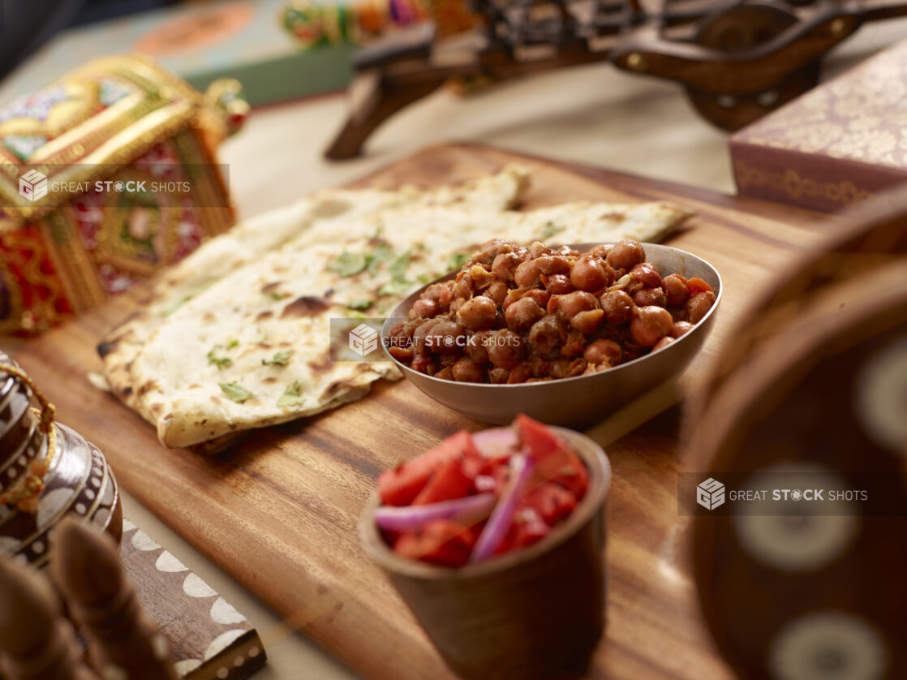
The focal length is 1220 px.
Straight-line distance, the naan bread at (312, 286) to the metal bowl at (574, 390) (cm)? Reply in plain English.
Measured in 3D, the distance from the naan bread at (312, 286) to the metal bowl at (574, 390) is 23.0 centimetres.
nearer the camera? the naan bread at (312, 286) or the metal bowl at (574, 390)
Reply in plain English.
In the comparison between the naan bread at (312, 286) and the metal bowl at (574, 390), the closer to the camera is the metal bowl.
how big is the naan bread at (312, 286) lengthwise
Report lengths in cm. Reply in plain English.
The physical length of the naan bread at (312, 286) comes to roughly 29.4 centimetres.
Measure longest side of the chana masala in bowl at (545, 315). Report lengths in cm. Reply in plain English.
The maximum extent of the chana masala in bowl at (545, 315) is roughly 12.3 centimetres.
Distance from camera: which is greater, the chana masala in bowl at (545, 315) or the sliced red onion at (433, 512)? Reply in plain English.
Looking at the chana masala in bowl at (545, 315) and the sliced red onion at (433, 512), the one further back is the chana masala in bowl.
